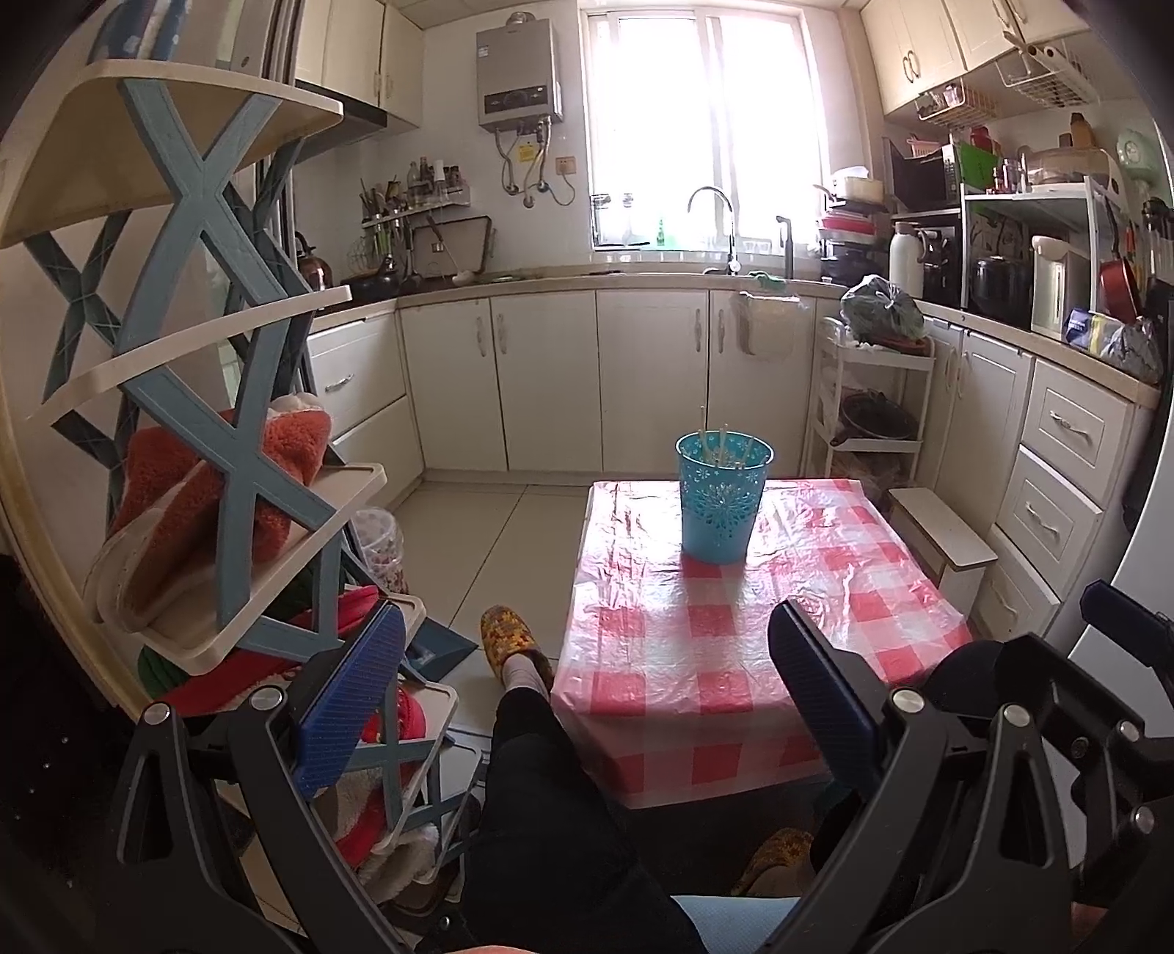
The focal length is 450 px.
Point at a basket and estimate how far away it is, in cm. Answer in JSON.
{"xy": [719, 498], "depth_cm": 57.0}
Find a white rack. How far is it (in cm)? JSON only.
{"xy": [837, 349], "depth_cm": 113.3}
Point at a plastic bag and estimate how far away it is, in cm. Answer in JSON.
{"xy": [882, 312], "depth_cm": 102.2}
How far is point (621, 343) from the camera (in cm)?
147.1
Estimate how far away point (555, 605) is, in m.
1.196
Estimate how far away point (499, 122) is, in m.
1.477
